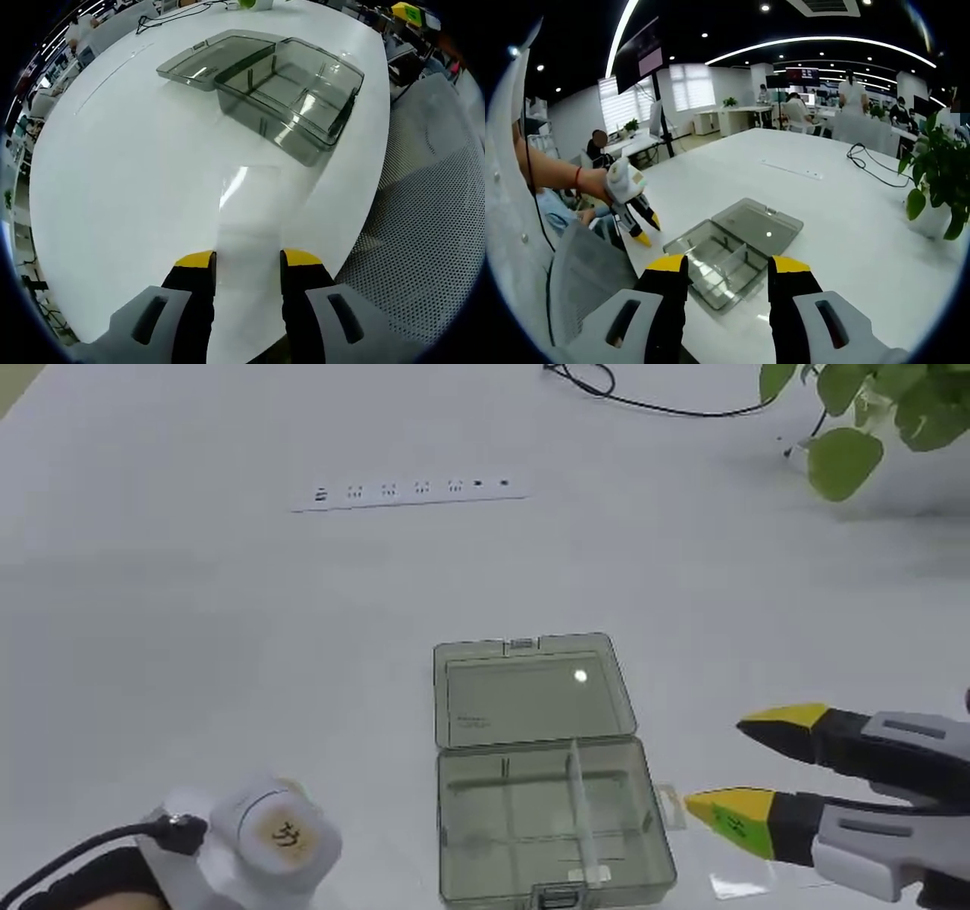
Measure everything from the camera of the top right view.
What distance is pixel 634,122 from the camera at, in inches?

106.3 in

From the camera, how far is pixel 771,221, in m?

0.325 m

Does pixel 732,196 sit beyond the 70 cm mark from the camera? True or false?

false

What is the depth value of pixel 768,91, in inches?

139.0 in

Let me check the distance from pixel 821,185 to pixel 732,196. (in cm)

29.0 cm

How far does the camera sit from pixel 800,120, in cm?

186.4 cm

